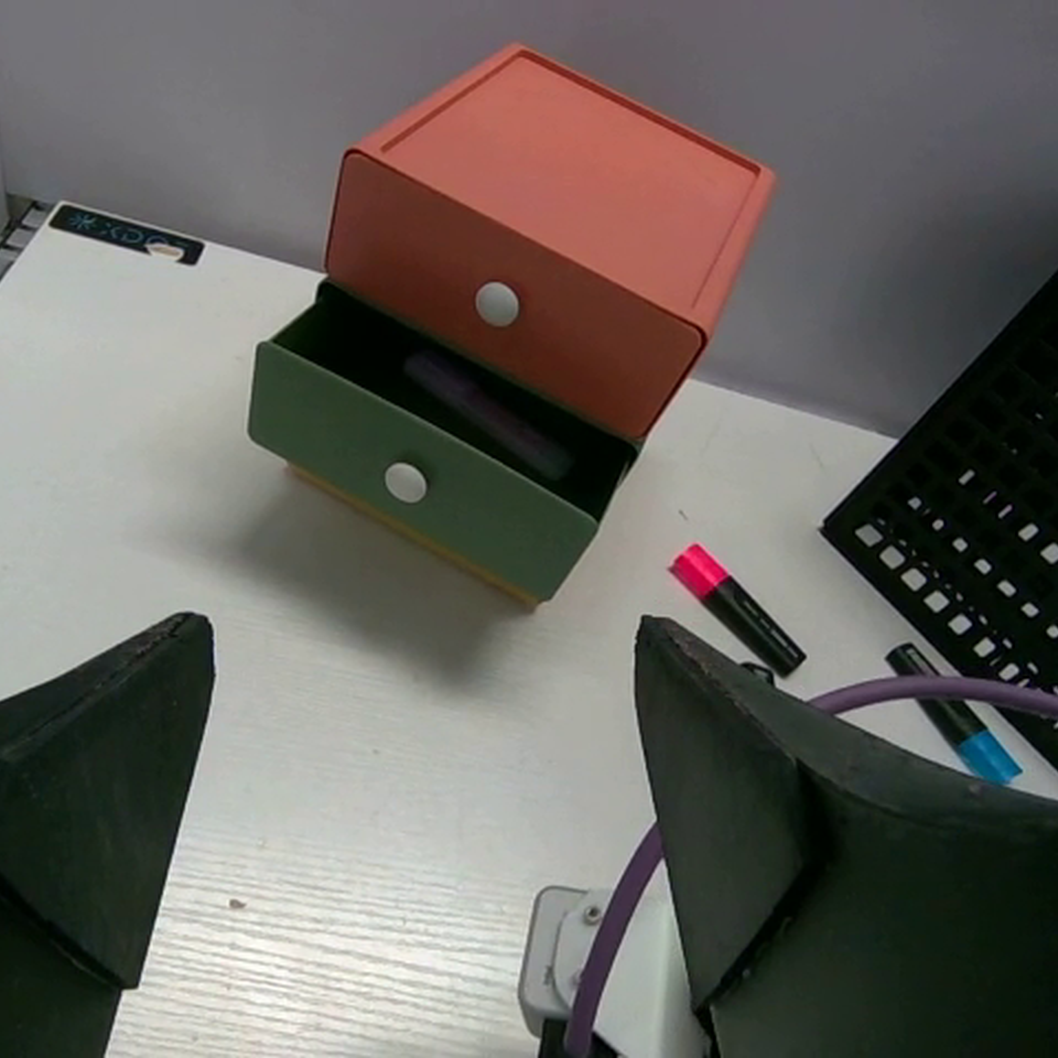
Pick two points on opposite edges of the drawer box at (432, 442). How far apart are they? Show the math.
Actual span ≈ 18.0 cm
Endpoints: (259, 350), (596, 530)
Span in pixels = √((596 - 259)² + (530 - 350)²) = 382 px
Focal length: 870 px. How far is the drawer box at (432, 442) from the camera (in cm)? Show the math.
Distance = focal length × actual span / span in pixels = 870 × 18.0 / 382 = 41.0 cm
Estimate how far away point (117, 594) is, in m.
0.47
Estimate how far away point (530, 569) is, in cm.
42.8
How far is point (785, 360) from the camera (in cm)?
75.2
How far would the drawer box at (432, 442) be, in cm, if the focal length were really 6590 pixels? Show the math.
Distance = focal length × actual span / span in pixels = 6590 × 18.0 / 382 = 310.5 cm
